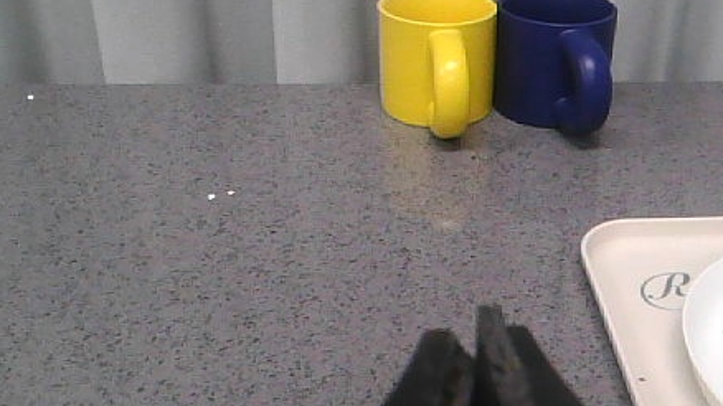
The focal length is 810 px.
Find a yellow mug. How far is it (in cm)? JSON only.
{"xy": [434, 28], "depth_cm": 55.8}
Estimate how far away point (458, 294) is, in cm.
42.6
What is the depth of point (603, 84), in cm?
54.3
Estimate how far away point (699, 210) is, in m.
0.508
